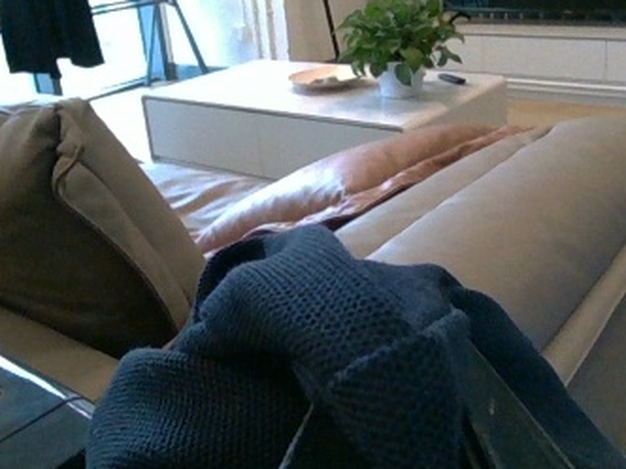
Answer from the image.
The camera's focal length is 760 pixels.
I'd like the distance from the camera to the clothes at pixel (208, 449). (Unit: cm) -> 8.8 centimeters.
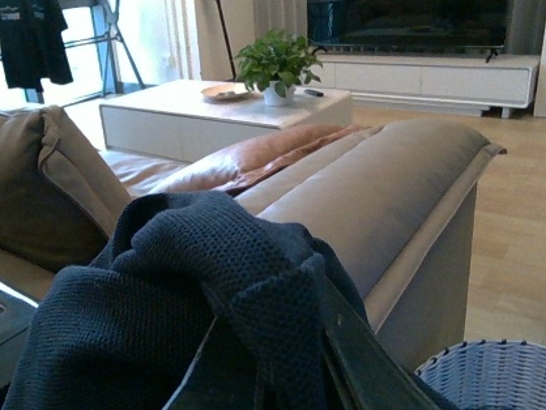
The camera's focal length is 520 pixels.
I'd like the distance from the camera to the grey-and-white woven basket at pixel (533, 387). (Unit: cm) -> 98.8 centimeters.
